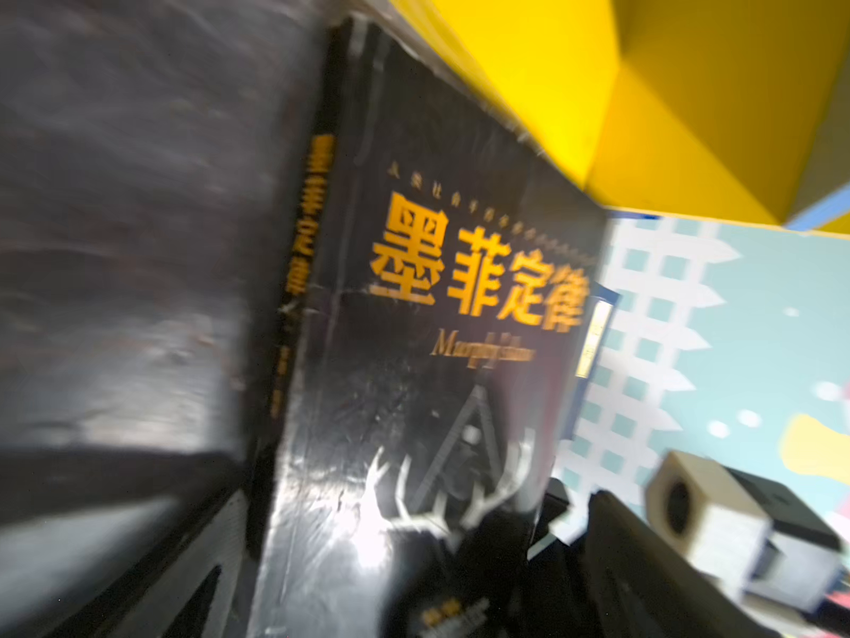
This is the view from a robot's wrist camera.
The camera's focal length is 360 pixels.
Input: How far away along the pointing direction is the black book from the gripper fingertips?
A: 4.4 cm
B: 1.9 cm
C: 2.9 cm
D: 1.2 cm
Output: A
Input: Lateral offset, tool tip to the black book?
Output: 1.1 cm right
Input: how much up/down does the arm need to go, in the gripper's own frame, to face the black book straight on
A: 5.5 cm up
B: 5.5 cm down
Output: A
